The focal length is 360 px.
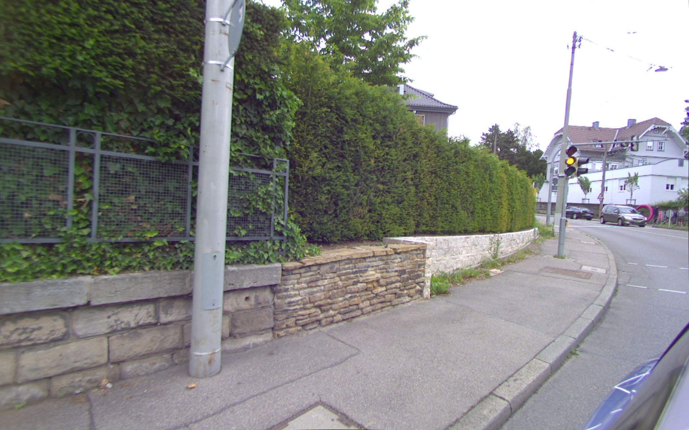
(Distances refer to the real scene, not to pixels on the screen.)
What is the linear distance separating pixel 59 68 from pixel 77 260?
129 centimetres

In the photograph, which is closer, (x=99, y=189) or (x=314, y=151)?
(x=99, y=189)

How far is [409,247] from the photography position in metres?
4.97

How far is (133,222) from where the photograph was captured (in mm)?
2891

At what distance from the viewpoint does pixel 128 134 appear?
9.40 feet

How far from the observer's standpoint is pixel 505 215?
1118 cm

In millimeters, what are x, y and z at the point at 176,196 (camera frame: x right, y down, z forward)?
(-1435, -118, 3130)

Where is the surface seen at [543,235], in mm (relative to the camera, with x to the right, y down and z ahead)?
(9108, 1085, 15968)

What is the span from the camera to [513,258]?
9418 mm

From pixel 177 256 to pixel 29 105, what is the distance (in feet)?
4.72

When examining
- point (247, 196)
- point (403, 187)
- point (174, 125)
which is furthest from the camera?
point (403, 187)

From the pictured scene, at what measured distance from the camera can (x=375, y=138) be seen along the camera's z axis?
19.4 ft

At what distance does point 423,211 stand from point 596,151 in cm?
6458

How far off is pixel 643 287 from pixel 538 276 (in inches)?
77.7

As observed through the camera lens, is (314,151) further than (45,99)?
Yes

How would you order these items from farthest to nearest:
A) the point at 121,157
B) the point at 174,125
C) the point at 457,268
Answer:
the point at 457,268, the point at 174,125, the point at 121,157

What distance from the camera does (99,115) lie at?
9.04 ft

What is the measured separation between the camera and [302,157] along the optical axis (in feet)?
15.2

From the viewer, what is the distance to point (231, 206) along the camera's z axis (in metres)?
3.33

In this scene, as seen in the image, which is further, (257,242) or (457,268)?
(457,268)

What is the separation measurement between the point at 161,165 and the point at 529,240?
44.8ft

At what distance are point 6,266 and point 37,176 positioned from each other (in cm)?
62

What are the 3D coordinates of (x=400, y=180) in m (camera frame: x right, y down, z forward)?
(1.07, -0.51, 6.28)
